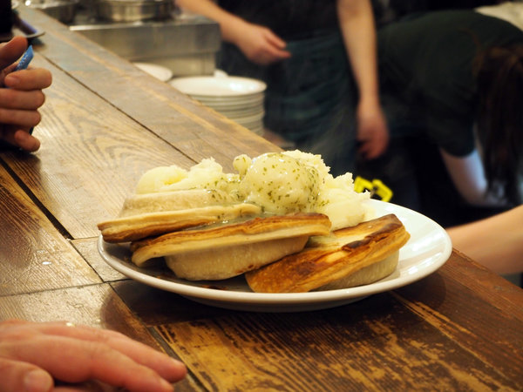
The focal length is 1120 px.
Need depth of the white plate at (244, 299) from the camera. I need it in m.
0.799 metres

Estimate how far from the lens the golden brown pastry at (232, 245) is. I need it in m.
0.808 metres

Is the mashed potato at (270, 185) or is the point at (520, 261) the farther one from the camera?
The point at (520, 261)

